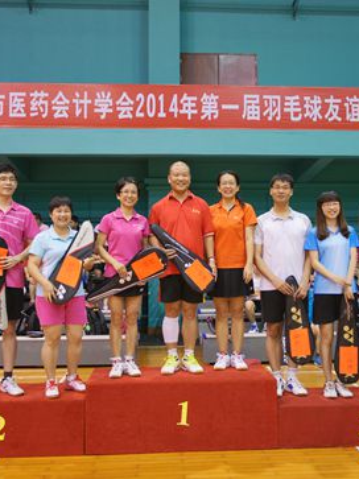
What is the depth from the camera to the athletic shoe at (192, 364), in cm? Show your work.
Edge pixels: (181, 365), (202, 365)
Physical size across the line of sight ≈ 17.5 cm
Size in pixels = 202 - 181 = 21 px
Focal length ≈ 480 px
Distance = focal length × physical size / size in pixels = 480 × 17.5 / 21 = 400.0 cm
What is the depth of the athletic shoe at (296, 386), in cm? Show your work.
Edge pixels: (288, 374), (305, 395)
Physical size across the line of sight ≈ 22.2 cm
Size in pixels = √((305 - 288)² + (395 - 374)²) = 27 px
Distance = focal length × physical size / size in pixels = 480 × 22.2 / 27 = 394.7 cm
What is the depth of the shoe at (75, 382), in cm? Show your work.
Edge pixels: (61, 383), (85, 383)
Physical size across the line of sight ≈ 18.8 cm
Size in pixels = 85 - 61 = 24 px
Distance = focal length × physical size / size in pixels = 480 × 18.8 / 24 = 376.0 cm
